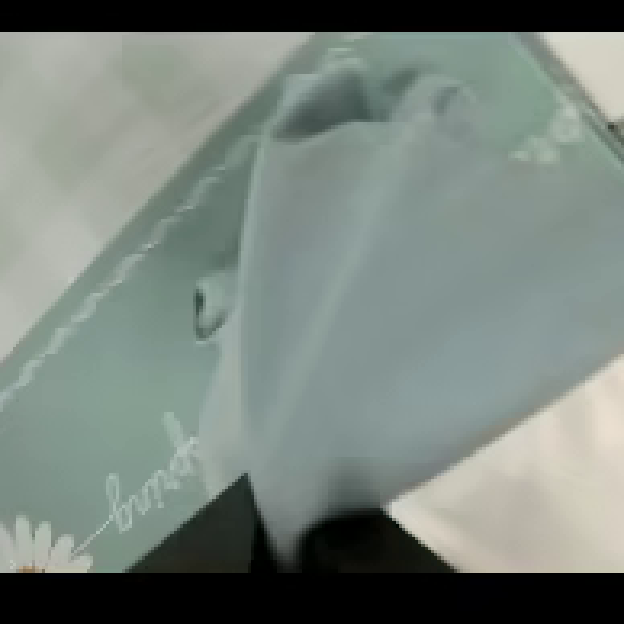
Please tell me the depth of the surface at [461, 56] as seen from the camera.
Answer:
43.8 centimeters
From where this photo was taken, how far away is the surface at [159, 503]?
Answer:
52.1 centimeters
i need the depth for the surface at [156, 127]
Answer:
47.5 centimeters
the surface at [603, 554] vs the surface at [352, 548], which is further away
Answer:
the surface at [603, 554]
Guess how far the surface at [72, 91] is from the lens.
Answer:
47.9 centimeters
